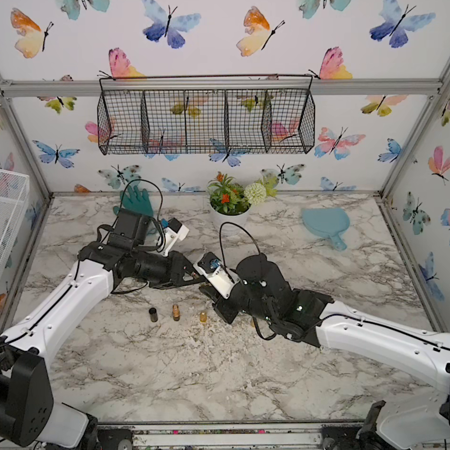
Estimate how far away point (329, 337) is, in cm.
54.2
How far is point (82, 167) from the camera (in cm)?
119.2
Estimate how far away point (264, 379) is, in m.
0.851
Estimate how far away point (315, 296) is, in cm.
59.1
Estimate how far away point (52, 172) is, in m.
1.197
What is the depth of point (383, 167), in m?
1.177
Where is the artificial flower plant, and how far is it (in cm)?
(226, 196), 100.3 cm
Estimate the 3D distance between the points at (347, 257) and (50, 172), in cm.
98.9
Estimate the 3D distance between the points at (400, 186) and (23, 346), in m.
1.215
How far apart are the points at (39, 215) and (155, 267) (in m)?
0.723
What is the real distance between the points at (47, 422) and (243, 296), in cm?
36.8
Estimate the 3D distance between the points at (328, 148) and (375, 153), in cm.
15.9
